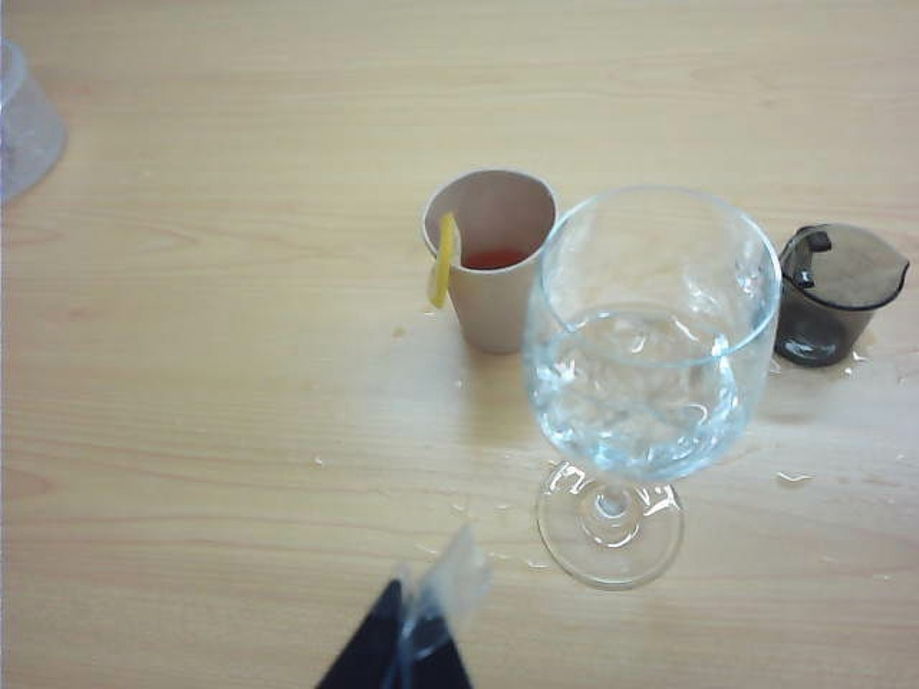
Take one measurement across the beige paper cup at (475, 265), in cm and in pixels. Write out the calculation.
Actual size ≈ 9.0 cm
Edges: (460, 322), (501, 170)
Apparent size = √((501 − 460)² + (322 − 170)²) = 157 px
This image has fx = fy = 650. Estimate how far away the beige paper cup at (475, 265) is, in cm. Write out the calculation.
Depth = focal length × actual size / apparent size = 650 × 9.0 / 157 = 37.3 cm
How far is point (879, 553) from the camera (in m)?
0.318
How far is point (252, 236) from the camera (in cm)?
48.8
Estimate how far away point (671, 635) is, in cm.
30.8
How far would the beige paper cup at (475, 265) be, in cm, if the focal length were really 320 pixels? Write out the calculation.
Depth = focal length × actual size / apparent size = 320 × 9.0 / 157 = 18.3 cm
